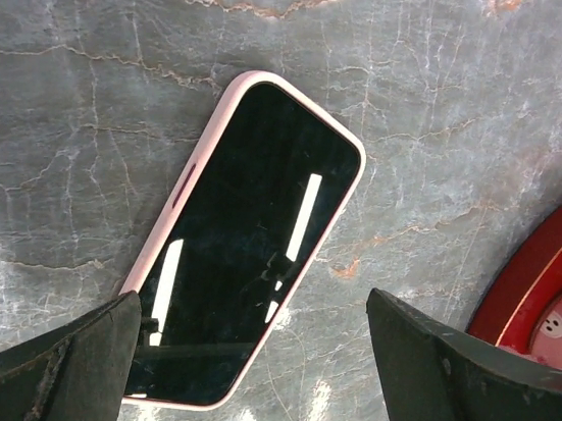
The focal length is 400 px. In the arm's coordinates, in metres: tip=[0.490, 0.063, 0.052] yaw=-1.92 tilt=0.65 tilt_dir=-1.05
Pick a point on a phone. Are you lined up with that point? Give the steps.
Phone: pixel (247, 240)
Spot straight below the gripper: (225, 267)
Gap right in the image: about 0.010 m
Gap up in the image: about 0.010 m
Image right, in the arm's axes = (cos(yaw), sin(yaw)) = (cos(-1.92), sin(-1.92)) = (-0.342, -0.940)
Image up, in the arm's axes = (-sin(yaw), cos(yaw)) = (0.940, -0.342)
Move = gap right * image right + gap up * image up = 0.010 * (-0.342, -0.940) + 0.010 * (0.940, -0.342) = (0.006, -0.013) m
Target = tip + move = (0.490, 0.063) + (0.006, -0.013) = (0.496, 0.050) m
Distance to move = sqrt(0.006^2 + (-0.013)^2) = 0.014 m
Lined up (within 0.02 m)? 0.014 < 0.02, so yes
